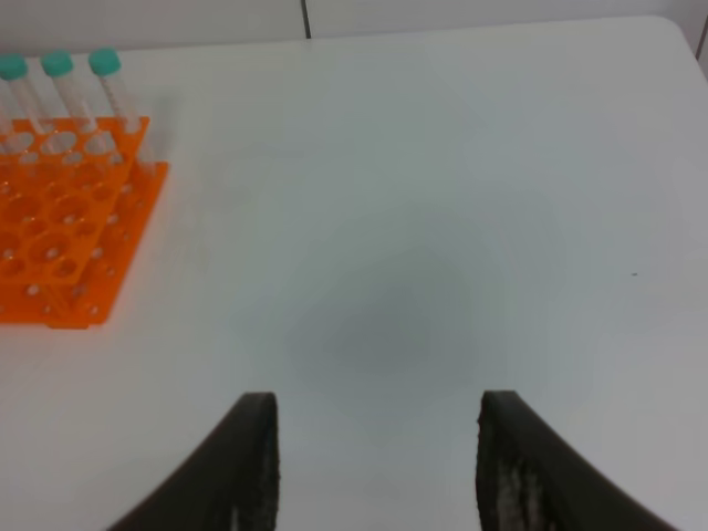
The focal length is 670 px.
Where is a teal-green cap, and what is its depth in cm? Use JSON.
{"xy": [104, 61], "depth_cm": 46.9}
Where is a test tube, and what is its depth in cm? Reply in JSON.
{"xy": [58, 65], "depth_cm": 47.3}
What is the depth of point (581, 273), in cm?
47.0
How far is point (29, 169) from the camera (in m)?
0.50
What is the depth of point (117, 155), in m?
0.52
